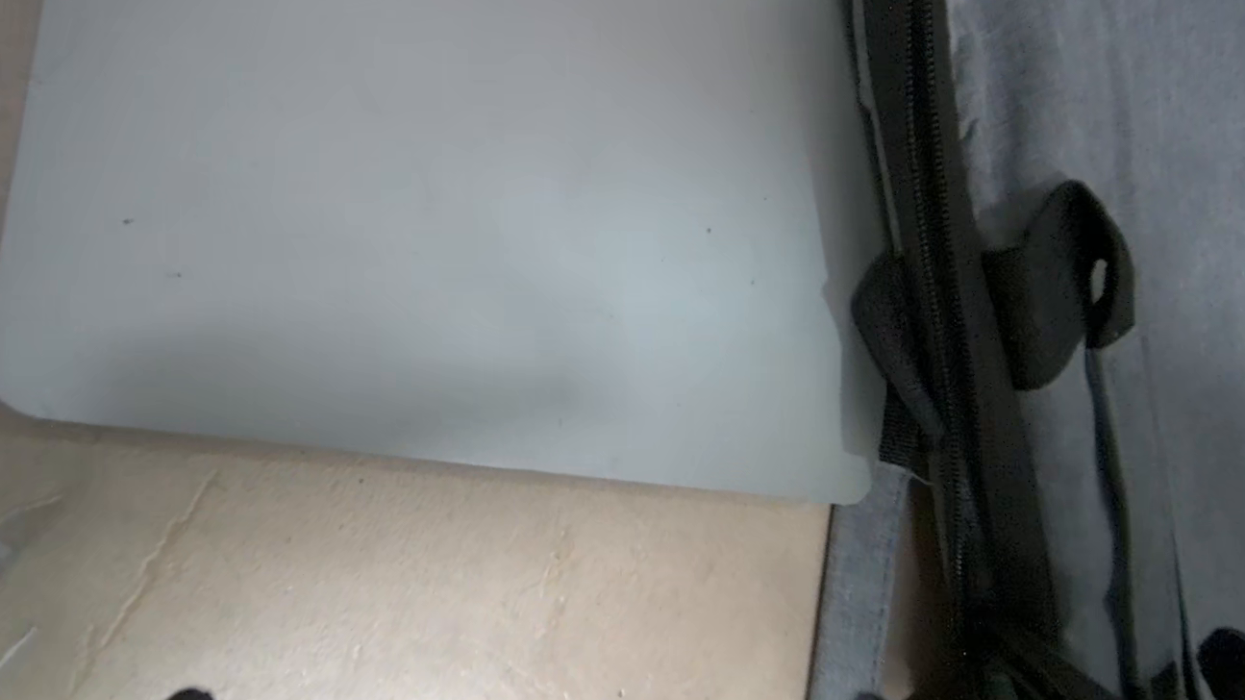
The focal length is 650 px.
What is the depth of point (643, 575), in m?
0.169
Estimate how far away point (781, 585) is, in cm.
18.8
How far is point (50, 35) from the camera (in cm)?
10.7
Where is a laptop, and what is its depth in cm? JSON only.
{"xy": [422, 152], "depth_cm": 13.3}
